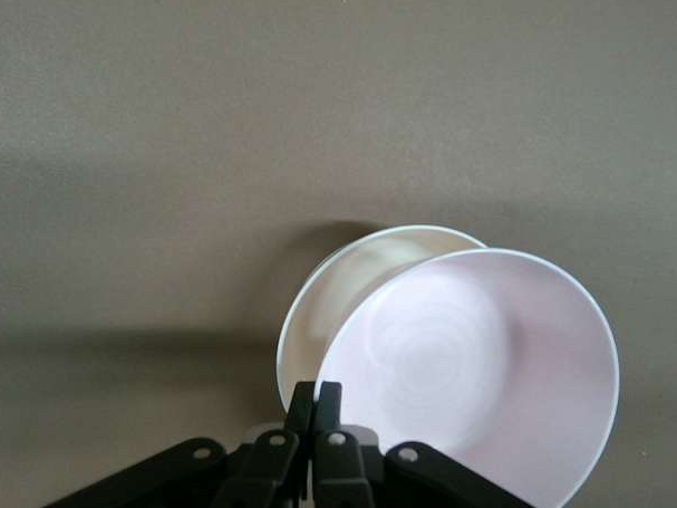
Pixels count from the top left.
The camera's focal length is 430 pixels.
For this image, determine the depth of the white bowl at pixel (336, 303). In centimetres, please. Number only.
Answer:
20.5
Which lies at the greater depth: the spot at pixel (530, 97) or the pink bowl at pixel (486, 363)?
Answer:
spot at pixel (530, 97)
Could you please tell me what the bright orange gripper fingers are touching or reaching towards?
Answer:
The gripper fingers are actually black rather than orange, and they are at the rims of the bowls.
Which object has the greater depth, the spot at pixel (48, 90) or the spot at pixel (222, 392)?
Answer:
spot at pixel (222, 392)
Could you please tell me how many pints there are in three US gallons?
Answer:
There are 24 US pints in three US gallons.
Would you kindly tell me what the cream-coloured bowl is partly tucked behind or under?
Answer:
The pale pink bowl
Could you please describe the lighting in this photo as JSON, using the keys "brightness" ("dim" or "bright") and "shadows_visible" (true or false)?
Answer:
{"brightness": "dim", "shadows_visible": true}
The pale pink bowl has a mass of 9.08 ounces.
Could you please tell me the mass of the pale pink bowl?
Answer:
The pale pink bowl has a mass of 9.08 ounces.
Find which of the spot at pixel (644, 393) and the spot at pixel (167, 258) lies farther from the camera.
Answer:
spot at pixel (644, 393)
